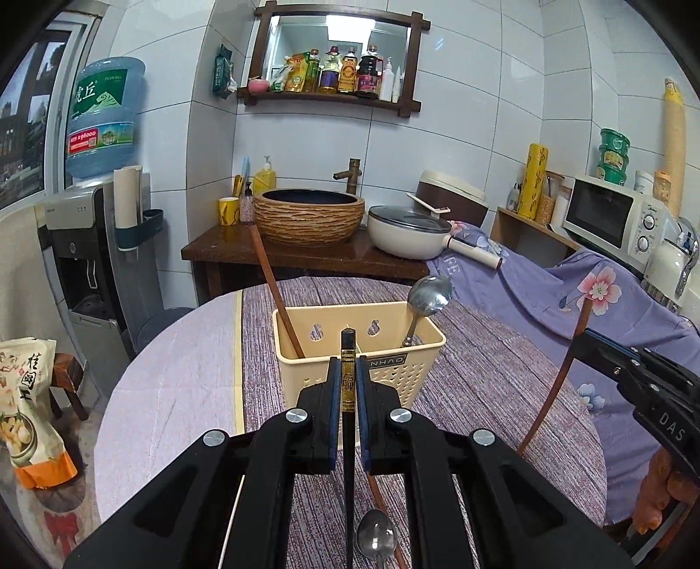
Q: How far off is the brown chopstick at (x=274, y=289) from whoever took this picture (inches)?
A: 8.6 in
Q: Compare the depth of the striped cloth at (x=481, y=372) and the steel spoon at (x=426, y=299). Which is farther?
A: the striped cloth
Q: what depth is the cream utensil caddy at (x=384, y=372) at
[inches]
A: 8.4 in
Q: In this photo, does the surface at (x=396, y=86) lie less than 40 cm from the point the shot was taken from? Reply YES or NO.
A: NO
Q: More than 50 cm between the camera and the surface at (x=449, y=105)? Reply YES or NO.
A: YES
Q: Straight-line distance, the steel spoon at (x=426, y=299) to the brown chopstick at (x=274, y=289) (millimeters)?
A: 142 mm
